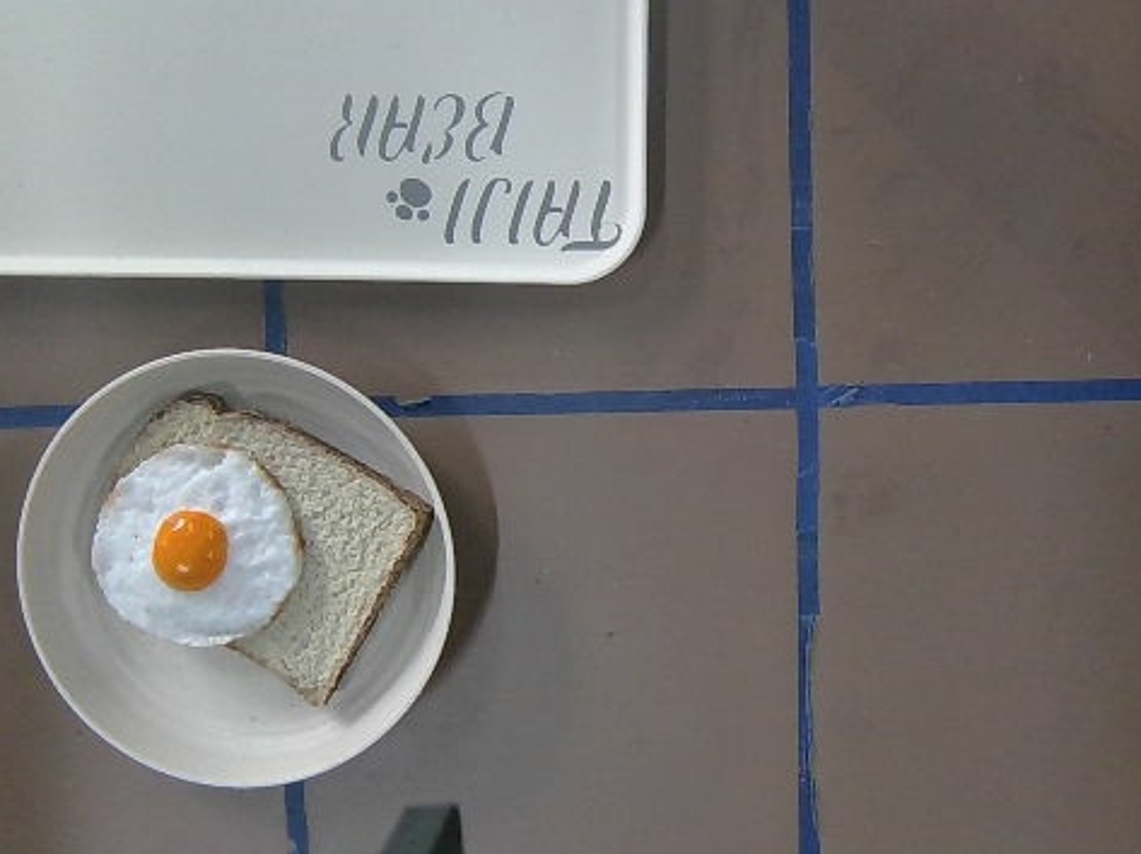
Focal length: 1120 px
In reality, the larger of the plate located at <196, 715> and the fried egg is the plate.
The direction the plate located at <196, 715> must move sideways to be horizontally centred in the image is right.
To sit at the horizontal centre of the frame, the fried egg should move right.
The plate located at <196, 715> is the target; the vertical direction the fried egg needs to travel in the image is down.
